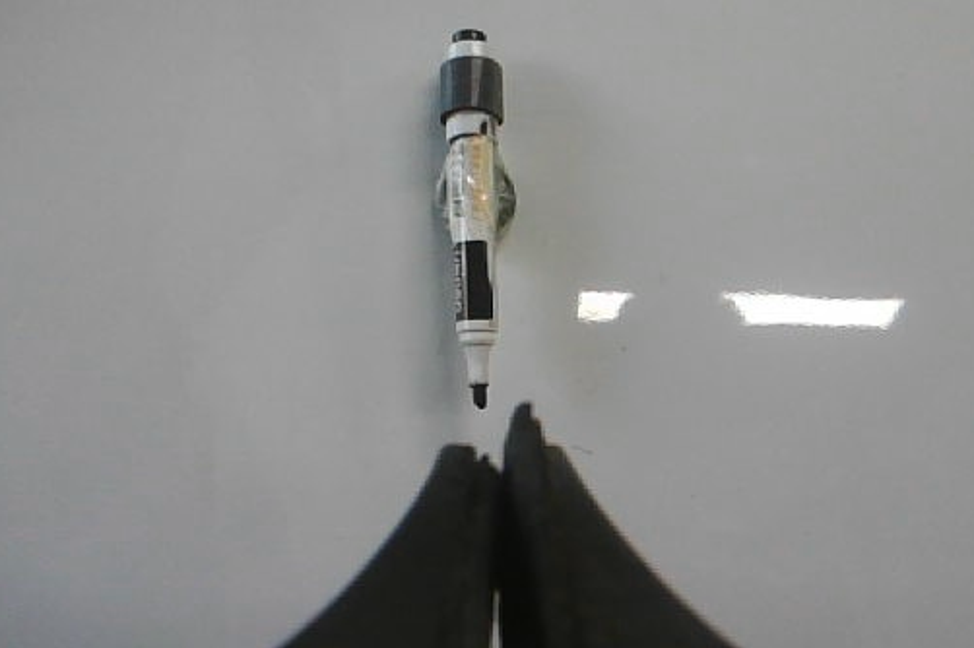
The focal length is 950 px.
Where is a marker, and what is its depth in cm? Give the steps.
Position in the image: (476, 198)
Opposite edges: (476, 30), (476, 406)
Apparent size = 406 - 30 = 376 px
True size ~ 13.7 cm
Distance from the camera = focal length * true size / apparent size = 950 * 13.7 / 376 = 34.6 cm
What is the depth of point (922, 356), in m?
0.35
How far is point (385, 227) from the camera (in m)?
0.36
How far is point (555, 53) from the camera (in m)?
0.37
